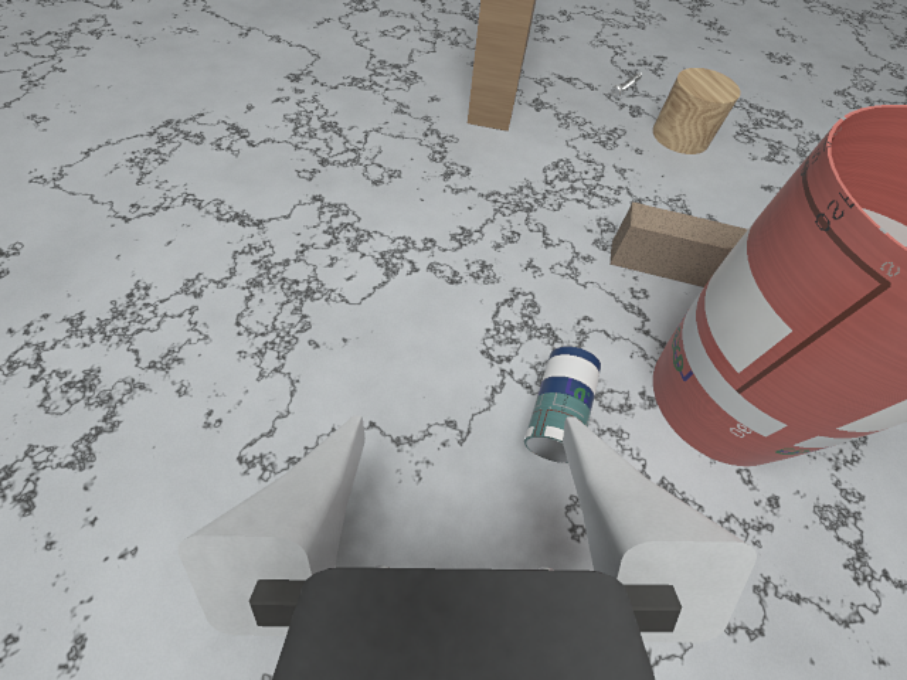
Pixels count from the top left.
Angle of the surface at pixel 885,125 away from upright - 0 deg
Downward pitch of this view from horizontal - 58 deg
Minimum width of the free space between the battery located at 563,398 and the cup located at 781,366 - 0.031m
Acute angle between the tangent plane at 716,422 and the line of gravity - 6 deg
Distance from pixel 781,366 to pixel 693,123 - 0.251m
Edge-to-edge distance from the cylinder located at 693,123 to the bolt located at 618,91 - 0.039m
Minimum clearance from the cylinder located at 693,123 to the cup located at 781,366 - 0.168m
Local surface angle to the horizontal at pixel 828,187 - 90 deg
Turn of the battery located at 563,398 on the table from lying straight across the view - 70 deg
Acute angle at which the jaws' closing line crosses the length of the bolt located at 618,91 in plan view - 48 deg
